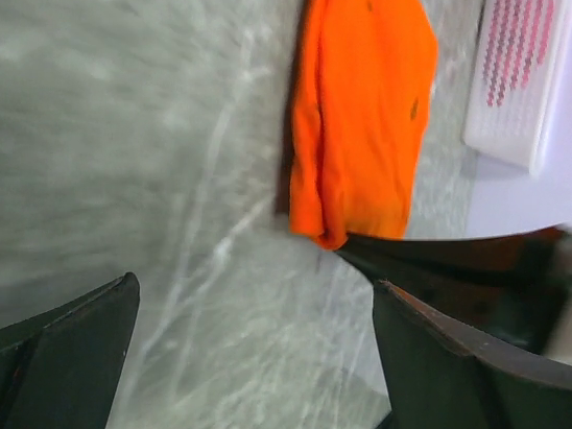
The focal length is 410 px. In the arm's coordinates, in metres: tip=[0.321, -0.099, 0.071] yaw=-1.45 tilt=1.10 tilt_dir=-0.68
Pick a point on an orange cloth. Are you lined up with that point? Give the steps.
Orange cloth: at (367, 44)
Going straight down, the gripper lands at: (144, 260)
Offset right in the picture: about 0.156 m
Offset up in the picture: about 0.117 m
Picture right, in the arm's axes = (cos(yaw), sin(yaw)) = (cos(-1.45), sin(-1.45)) = (0.121, -0.993)
Picture up, in the arm's axes = (-sin(yaw), cos(yaw)) = (0.993, 0.121)
Move = offset right * picture right + offset up * picture up = 0.156 * (0.121, -0.993) + 0.117 * (0.993, 0.121) = (0.135, -0.141) m
Target = tip + move = (0.321, -0.099) + (0.135, -0.141) = (0.456, -0.240) m
Distance to move = sqrt(0.135^2 + (-0.141)^2) = 0.195 m
Lined up (within 0.02 m)? 0.195 >= 0.02, so no
